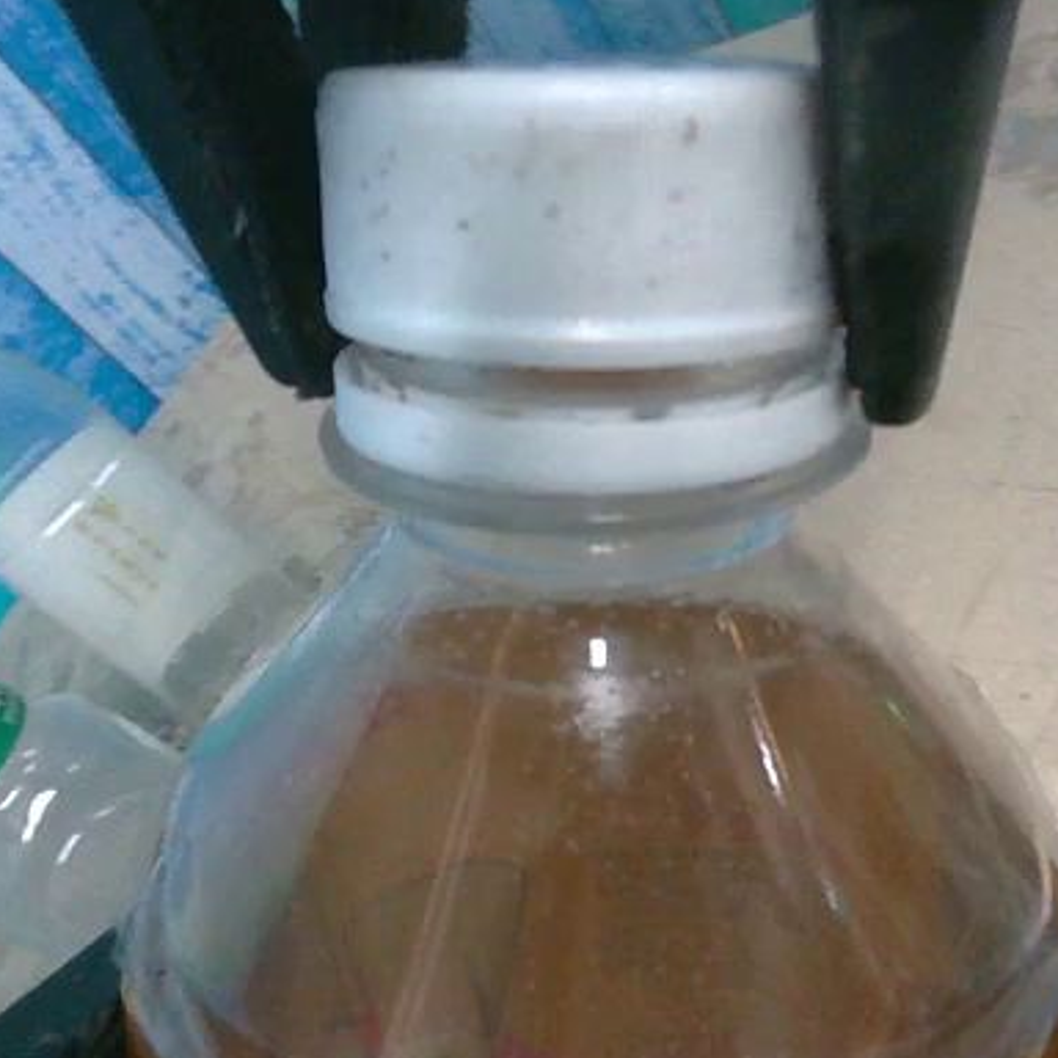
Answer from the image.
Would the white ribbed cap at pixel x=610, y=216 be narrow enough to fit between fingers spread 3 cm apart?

yep

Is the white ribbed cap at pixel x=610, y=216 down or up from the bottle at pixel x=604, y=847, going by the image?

up

